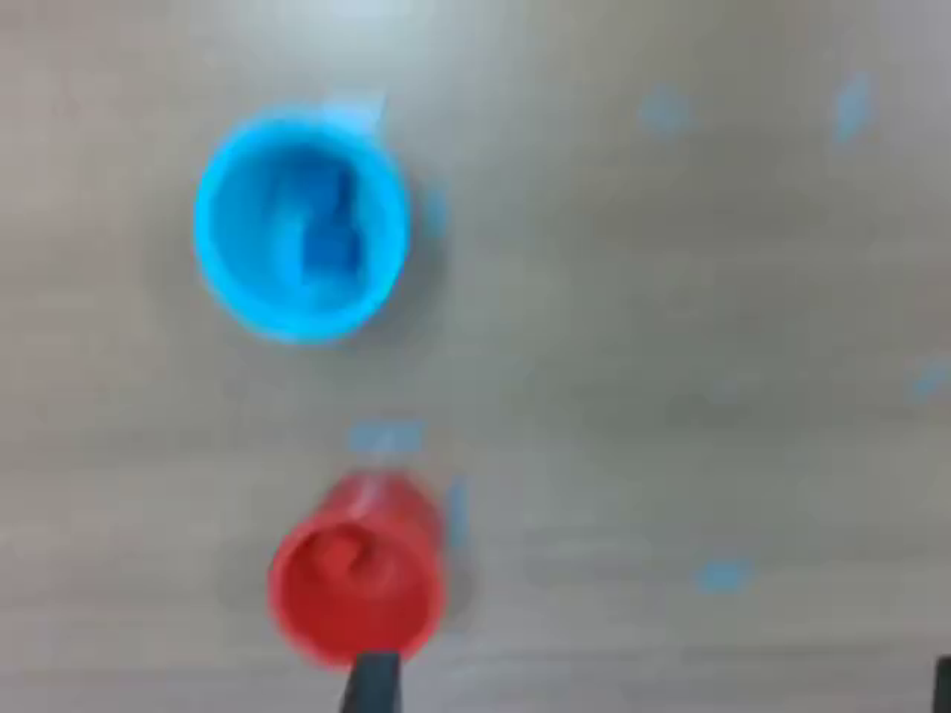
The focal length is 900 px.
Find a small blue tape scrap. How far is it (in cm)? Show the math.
Position in the image: (664, 107)
Edges: (647, 95), (684, 131)
Apparent size = √((684 - 647)² + (131 - 95)²) = 52 px
Physical size ≈ 2.6 cm
Depth = focal length · physical size / apparent size = 900 · 2.6 / 52 = 45.0 cm
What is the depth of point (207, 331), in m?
0.514
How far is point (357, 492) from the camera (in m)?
0.486
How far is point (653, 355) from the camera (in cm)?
50.4
